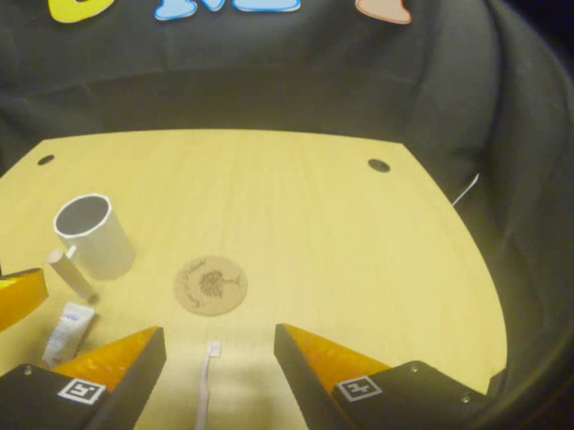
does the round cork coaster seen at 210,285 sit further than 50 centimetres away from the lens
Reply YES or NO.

NO

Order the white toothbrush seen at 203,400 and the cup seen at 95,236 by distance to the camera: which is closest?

the white toothbrush

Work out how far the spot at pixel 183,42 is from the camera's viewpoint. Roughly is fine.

47 centimetres

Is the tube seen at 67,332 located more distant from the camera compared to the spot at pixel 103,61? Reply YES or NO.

NO

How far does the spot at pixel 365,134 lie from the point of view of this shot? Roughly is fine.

65 centimetres

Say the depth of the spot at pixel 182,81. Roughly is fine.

55 centimetres

